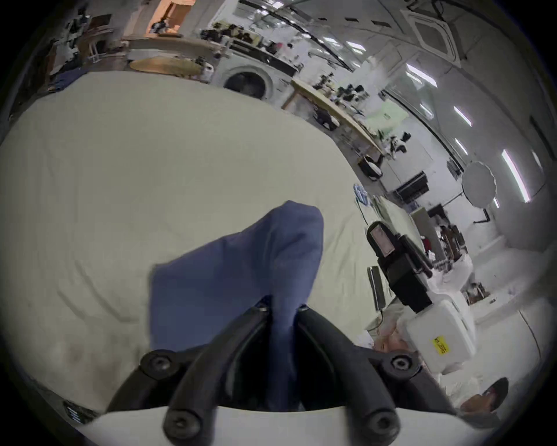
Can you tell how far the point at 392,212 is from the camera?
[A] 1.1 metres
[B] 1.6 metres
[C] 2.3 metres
[B]

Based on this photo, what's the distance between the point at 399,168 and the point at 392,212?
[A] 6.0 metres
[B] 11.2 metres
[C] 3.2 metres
[C]

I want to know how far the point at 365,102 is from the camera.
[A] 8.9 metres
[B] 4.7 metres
[B]

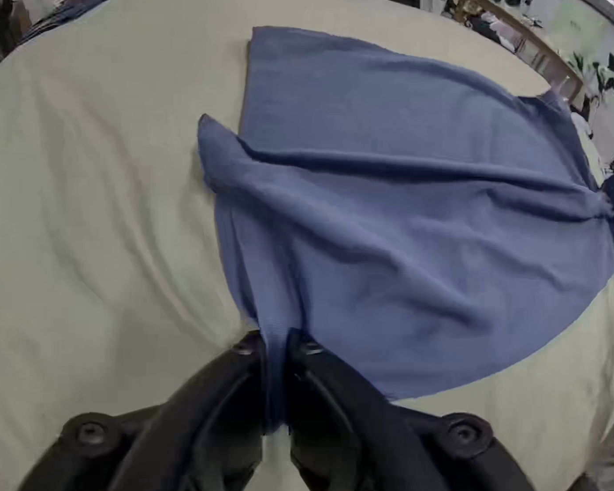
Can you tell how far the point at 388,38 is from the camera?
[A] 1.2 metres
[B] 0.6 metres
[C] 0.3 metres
[C]

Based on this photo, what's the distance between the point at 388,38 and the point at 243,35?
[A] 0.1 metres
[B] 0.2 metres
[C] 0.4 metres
[B]

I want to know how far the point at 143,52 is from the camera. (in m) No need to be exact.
0.2 metres

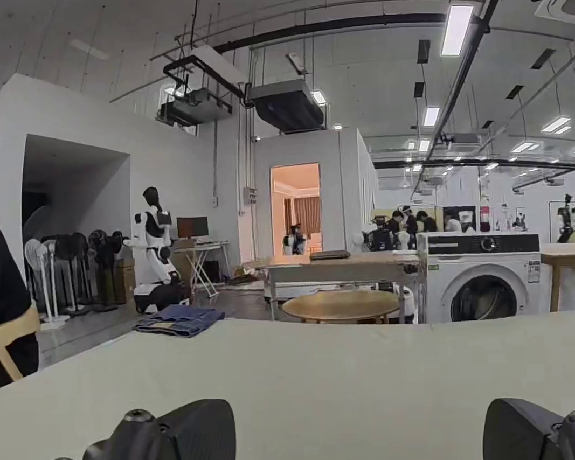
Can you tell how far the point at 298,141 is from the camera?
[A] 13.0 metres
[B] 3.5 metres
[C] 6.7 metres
[C]

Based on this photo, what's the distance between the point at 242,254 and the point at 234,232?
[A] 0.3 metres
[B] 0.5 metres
[B]

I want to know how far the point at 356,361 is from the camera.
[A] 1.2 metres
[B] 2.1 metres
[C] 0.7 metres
[C]

